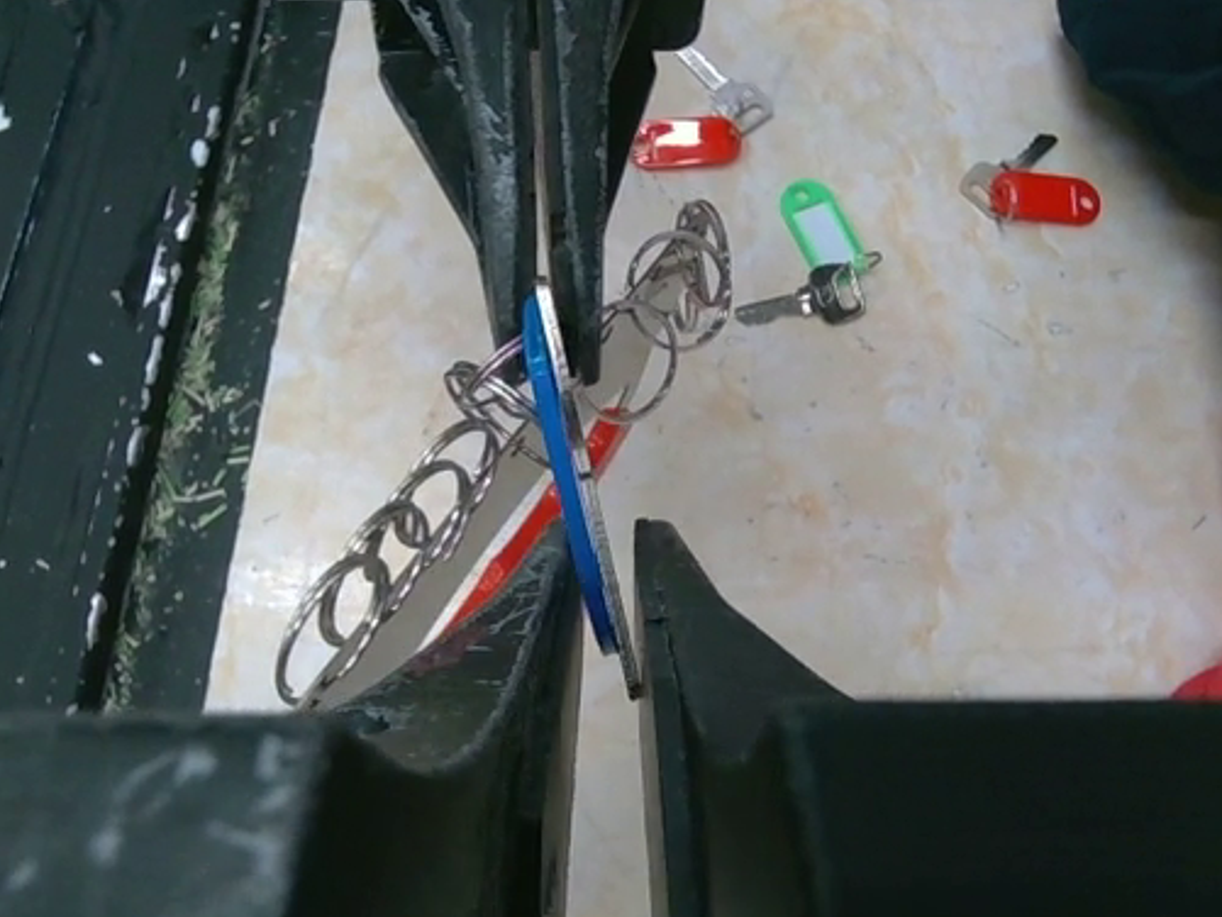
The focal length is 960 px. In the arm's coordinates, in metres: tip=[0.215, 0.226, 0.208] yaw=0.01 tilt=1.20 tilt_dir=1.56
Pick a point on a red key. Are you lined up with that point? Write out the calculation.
Red key: at (1037, 198)
Spot straight below the gripper: (578, 653)
Offset right in the picture ≈ 0.187 m
Offset up in the picture ≈ 0.186 m
Picture right, in the arm's axes = (cos(yaw), sin(yaw)) = (cos(0.01), sin(0.01)) = (1.000, 0.010)
Picture up, in the arm's axes = (-sin(yaw), cos(yaw)) = (-0.010, 1.000)
Move = offset right · picture right + offset up · picture up = 0.187 · (1.000, 0.010) + 0.186 · (-0.010, 1.000) = (0.185, 0.188) m
New position = tip + move = (0.215, 0.226) + (0.185, 0.188) = (0.400, 0.414) m
Distance to move = √(0.185² + 0.188²) = 0.264 m
Lined up (within 0.02 m)? 0.264 ≥ 0.02, so no
